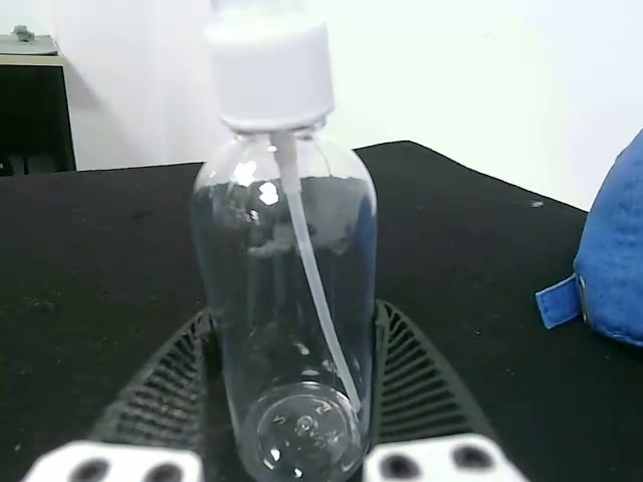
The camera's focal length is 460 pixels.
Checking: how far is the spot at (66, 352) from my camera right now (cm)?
That's 17.4 cm.
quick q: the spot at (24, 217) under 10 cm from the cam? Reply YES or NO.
NO
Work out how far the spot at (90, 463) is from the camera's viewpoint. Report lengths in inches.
It's about 2.9 in away.
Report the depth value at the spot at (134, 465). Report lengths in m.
I'd say 0.074 m.
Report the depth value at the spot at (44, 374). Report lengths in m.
It's about 0.164 m away.
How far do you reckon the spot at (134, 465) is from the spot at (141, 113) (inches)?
Straight line: 51.8 in.
